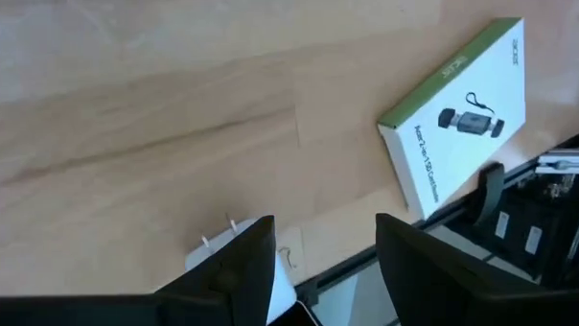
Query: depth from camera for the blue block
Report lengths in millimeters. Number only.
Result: not in the image
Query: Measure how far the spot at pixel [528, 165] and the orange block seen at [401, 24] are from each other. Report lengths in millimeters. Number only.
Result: orange block not visible
Query: Where in the image can you see a small white plug-like block?
Result: [284, 290]
